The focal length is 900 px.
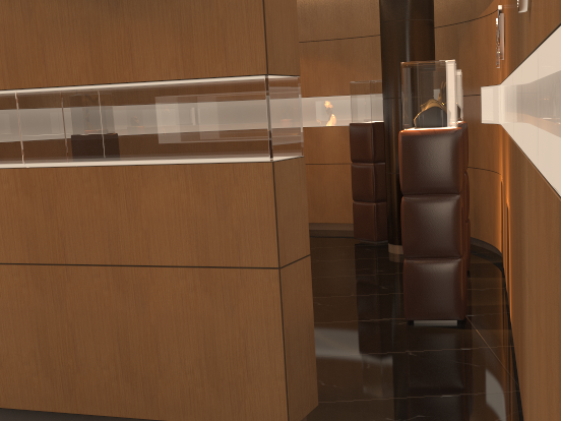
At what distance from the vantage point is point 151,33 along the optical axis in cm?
450

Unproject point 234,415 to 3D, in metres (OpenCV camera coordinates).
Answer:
(-0.24, 1.05, 4.59)

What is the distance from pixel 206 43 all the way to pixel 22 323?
6.18 feet

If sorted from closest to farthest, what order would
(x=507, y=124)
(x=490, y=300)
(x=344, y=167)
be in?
(x=507, y=124)
(x=490, y=300)
(x=344, y=167)

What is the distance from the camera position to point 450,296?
6818mm

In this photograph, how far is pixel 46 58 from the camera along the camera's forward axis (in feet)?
15.6

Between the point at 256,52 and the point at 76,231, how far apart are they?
4.52ft

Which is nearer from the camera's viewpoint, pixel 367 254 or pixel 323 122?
pixel 367 254

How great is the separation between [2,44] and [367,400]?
2.76 meters

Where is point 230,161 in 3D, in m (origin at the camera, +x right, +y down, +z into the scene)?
(-0.24, -0.24, 4.43)

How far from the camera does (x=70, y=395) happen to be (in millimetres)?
4978

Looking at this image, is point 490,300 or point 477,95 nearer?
point 490,300

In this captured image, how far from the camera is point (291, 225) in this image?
14.8 feet

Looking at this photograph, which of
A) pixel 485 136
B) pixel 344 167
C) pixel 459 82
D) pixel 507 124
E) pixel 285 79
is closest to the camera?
pixel 285 79

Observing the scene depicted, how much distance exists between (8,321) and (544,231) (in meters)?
3.35

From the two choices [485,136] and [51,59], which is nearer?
[51,59]

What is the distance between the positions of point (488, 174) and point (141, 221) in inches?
242

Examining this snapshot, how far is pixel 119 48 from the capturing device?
4.58 m

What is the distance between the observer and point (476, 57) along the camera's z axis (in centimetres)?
1020

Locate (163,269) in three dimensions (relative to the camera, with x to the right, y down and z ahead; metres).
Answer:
(-0.59, 0.31, 4.65)

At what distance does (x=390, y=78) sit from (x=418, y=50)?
0.43 metres

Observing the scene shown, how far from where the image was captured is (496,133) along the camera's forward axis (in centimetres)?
953

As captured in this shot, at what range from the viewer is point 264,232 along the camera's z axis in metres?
4.40
